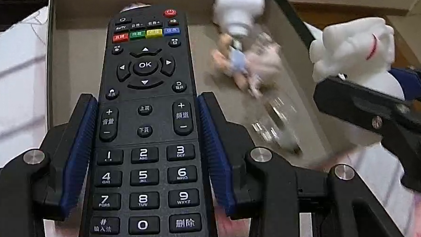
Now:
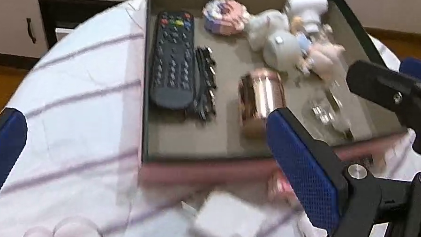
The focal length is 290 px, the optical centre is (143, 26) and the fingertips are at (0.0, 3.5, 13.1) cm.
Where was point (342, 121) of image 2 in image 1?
[288, 137]
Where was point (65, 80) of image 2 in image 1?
out of view
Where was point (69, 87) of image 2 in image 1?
out of view
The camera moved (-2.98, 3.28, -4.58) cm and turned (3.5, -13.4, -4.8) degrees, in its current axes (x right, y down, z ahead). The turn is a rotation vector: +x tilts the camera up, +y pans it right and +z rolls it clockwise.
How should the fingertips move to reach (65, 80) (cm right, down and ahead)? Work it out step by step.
Match in image 1: out of view, so can't triangulate
Depth by eye ≈ 28.8 cm
Right of the camera ≈ -8.1 cm
Down from the camera ≈ 5.6 cm
Offset = (right, down, depth) - fingertips = (-8.1, 5.6, 28.8) - (0.0, 3.5, 13.1) = (-8.1, 2.1, 15.7) cm
Between the fingers? no
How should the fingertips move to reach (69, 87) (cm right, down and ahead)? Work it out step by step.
Match in image 1: out of view, so can't triangulate
Depth by eye ≈ 28.1 cm
Right of the camera ≈ -7.5 cm
Down from the camera ≈ 6.2 cm
Offset = (right, down, depth) - fingertips = (-7.5, 6.2, 28.1) - (0.0, 3.5, 13.1) = (-7.5, 2.7, 15.0) cm
Between the fingers? no
